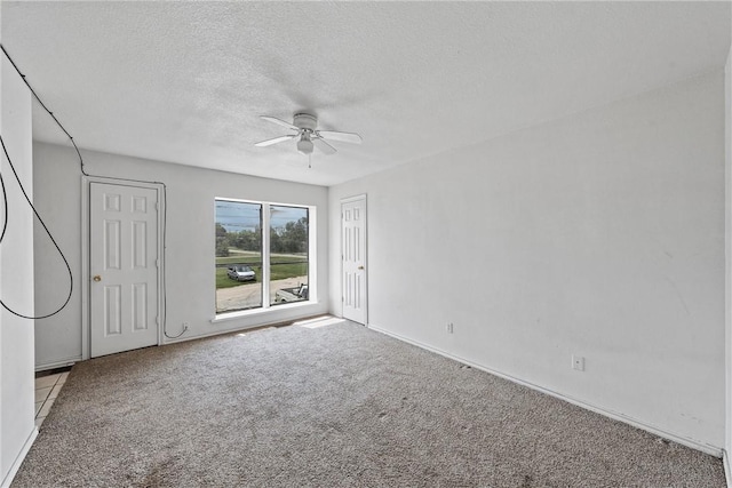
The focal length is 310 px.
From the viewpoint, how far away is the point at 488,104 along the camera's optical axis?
249cm

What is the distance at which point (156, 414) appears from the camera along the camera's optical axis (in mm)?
2438

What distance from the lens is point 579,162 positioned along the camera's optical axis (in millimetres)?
2592

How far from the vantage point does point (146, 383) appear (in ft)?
9.70

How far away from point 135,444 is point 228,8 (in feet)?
8.78

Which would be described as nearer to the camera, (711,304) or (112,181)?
(711,304)

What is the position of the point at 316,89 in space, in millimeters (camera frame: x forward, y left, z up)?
(2209, 353, 1095)

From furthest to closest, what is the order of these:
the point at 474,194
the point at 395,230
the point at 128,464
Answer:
the point at 395,230
the point at 474,194
the point at 128,464

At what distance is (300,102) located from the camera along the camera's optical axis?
240cm

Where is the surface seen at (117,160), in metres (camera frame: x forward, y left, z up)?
(3.76, 3.00, 1.01)

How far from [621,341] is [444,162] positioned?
2.39m

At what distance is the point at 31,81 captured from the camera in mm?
2088

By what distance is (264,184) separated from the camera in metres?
4.96

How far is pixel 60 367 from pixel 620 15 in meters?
5.48

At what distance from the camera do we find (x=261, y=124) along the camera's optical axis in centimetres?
281

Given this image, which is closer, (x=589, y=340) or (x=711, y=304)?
(x=711, y=304)

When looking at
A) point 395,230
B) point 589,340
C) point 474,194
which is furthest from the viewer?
point 395,230

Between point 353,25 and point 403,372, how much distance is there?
2972mm

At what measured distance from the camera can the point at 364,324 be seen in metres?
4.89

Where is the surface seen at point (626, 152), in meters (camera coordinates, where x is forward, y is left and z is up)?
(2.34, -1.95, 0.69)

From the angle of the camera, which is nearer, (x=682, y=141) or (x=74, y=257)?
(x=682, y=141)

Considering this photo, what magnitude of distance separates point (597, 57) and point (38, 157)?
5.08 metres

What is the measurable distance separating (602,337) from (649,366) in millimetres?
310
